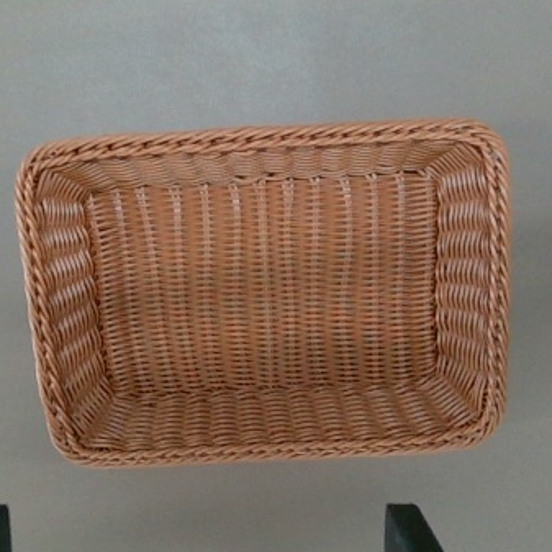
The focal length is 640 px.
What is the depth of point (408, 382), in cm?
52.2
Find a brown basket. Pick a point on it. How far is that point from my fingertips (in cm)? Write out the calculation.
Where the fingertips would meet: at (199, 519), depth ≈ 16.4 cm
Brown basket: at (251, 292), depth ≈ 50.9 cm
Forward = object depth − fingertip depth = 50.9 − 16.4 = 34.5 cm
Right of the fingertips ≈ 2.0 cm
Down from the fingertips ≈ -5.2 cm
Total distance = √(forward² + right² + down²) = √(34.5² + 2.0² + (-5.2)²) = 34.9 cm
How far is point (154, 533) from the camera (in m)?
0.554
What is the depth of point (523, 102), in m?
0.483
